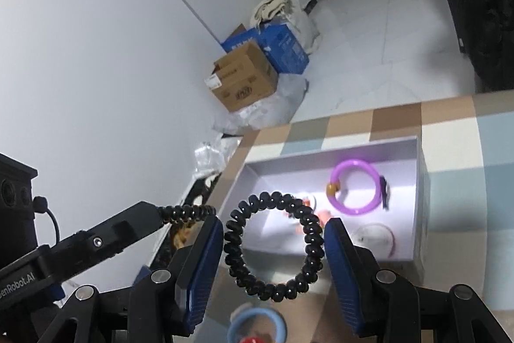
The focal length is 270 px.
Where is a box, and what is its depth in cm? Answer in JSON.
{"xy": [244, 78], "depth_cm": 114.0}
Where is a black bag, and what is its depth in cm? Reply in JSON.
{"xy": [482, 6], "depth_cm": 25.9}
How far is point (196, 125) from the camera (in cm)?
121.2
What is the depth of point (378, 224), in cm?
21.7
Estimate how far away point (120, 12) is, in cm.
90.8
